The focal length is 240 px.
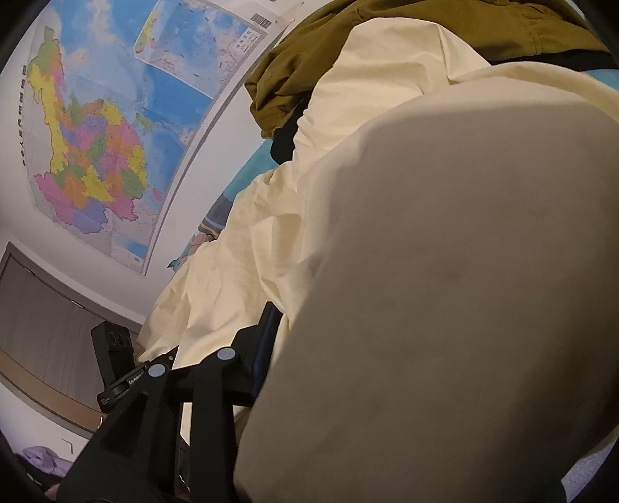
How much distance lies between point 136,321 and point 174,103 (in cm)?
136.3

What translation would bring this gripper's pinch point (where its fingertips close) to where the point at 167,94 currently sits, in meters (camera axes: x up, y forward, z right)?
(0.300, 0.153, -0.239)

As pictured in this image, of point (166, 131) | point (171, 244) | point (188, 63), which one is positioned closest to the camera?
point (188, 63)

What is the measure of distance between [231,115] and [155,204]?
30.5cm

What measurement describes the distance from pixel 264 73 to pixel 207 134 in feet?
0.671

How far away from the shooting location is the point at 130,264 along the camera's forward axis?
0.694m

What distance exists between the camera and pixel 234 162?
39.8 cm

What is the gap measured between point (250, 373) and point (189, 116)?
41.7 cm

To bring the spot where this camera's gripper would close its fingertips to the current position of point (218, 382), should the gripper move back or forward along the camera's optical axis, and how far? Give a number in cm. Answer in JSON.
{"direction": "back", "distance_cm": 6.8}

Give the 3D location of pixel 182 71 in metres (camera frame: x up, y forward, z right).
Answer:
(0.285, 0.255, -0.202)

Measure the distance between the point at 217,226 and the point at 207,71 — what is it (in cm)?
33.0

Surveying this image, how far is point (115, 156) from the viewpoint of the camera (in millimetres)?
358

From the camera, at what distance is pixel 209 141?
37.0cm

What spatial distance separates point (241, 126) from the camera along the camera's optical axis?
0.349 metres

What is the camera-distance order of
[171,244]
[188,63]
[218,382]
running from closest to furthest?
1. [218,382]
2. [188,63]
3. [171,244]

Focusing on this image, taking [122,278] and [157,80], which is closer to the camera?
[157,80]

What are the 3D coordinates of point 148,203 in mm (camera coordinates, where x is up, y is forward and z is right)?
(119, 477, -393)

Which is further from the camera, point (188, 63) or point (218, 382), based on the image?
point (188, 63)

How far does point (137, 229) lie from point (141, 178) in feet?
0.695

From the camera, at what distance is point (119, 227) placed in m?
0.543

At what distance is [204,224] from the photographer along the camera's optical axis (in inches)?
20.13

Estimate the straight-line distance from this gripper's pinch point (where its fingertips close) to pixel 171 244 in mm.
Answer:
594

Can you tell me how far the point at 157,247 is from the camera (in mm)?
600

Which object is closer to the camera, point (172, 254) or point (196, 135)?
point (196, 135)

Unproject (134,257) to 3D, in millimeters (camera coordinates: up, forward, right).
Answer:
(-17, 654, -595)

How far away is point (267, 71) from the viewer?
0.646 feet
